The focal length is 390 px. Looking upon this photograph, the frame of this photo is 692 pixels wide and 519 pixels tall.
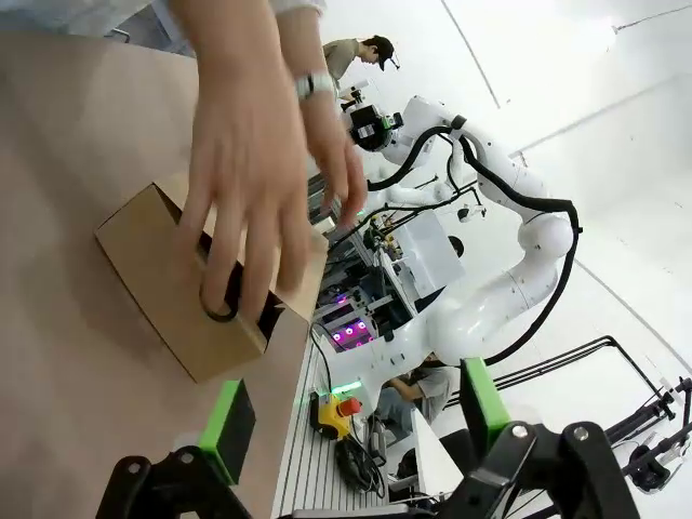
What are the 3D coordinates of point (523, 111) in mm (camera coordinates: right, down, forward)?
(1879, -1627, 3633)

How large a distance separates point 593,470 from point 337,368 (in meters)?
0.910

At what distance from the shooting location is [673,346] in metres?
2.132

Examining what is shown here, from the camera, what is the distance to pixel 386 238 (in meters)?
2.899

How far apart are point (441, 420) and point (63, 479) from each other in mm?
2906

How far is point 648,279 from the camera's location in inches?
109.54

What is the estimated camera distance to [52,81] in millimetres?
301

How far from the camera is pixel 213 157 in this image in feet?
0.878

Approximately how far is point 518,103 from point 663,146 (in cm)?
212.7

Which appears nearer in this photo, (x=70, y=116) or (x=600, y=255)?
(x=70, y=116)

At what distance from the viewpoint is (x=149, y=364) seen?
312 millimetres

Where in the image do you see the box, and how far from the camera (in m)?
(177, 285), 0.321 m

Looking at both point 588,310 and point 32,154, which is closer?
point 32,154

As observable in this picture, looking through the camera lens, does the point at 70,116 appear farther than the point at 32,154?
Yes

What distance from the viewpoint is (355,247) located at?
8.109 ft

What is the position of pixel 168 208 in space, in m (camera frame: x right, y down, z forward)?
(-0.145, -0.047, 0.294)

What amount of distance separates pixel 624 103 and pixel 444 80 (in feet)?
7.254

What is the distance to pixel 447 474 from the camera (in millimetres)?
1232
